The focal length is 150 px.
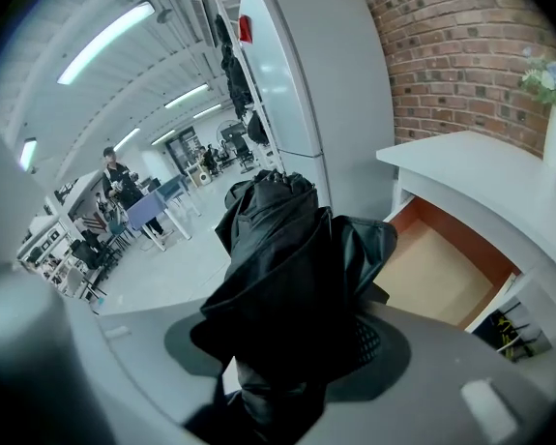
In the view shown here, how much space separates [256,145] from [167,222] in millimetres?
2375

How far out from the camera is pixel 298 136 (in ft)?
1.902

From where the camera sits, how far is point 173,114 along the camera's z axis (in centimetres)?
331.8

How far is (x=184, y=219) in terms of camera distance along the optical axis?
2631 millimetres

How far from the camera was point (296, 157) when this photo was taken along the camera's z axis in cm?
72.1

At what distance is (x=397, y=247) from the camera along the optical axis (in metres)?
0.334

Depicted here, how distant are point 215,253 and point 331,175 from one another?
131.0cm

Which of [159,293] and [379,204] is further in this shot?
[159,293]

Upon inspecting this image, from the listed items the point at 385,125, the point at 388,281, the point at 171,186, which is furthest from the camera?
the point at 171,186

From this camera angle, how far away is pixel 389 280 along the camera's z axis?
30.4 cm

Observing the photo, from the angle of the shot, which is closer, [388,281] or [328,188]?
[388,281]

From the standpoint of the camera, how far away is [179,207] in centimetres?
344.5

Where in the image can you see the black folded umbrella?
(273, 261)

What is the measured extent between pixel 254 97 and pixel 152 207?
1694 millimetres

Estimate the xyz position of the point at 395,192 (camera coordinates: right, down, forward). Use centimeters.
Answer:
(76.9, -20.3, 78.8)

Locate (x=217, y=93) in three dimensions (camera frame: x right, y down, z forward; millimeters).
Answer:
(-1848, -3774, 3314)

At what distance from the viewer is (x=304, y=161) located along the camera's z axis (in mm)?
653

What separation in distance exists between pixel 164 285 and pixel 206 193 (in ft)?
8.681
